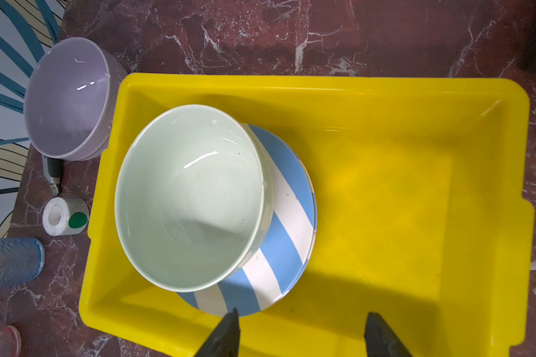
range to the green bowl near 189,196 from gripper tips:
222 mm
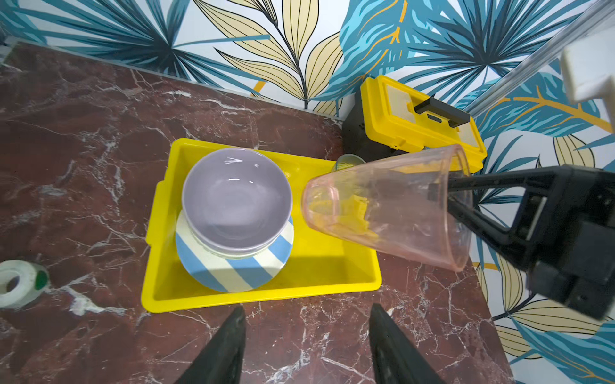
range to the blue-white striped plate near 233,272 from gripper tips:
307 mm
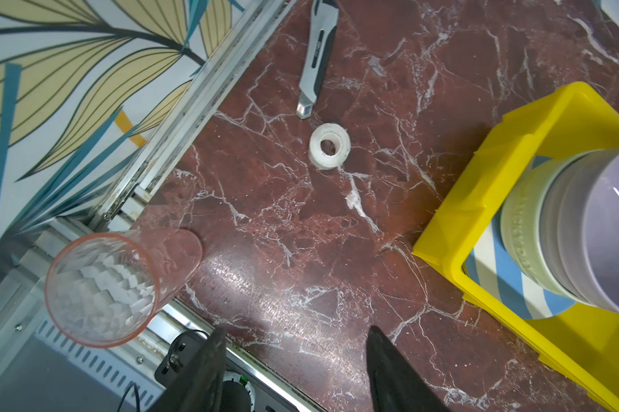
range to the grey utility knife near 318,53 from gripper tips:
324 mm
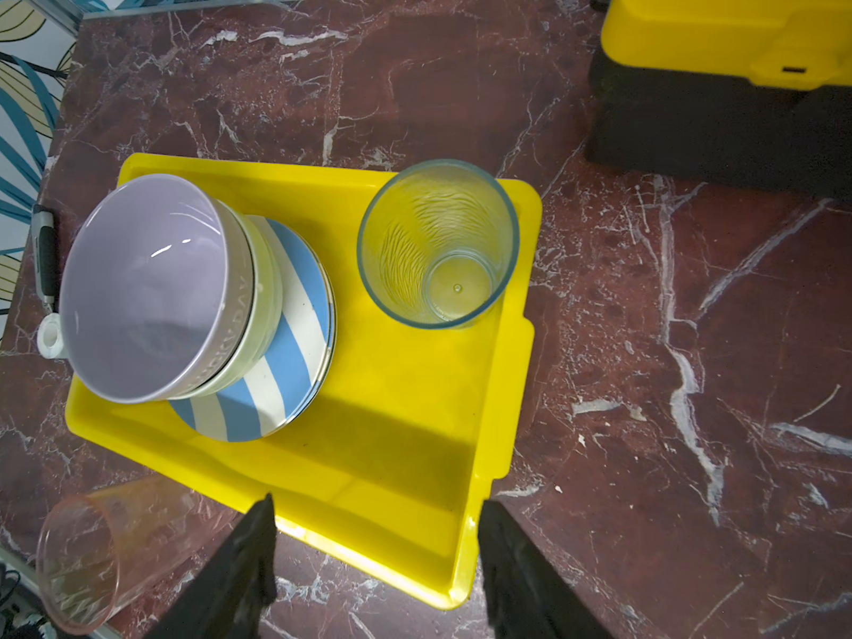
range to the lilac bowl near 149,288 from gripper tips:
298 mm
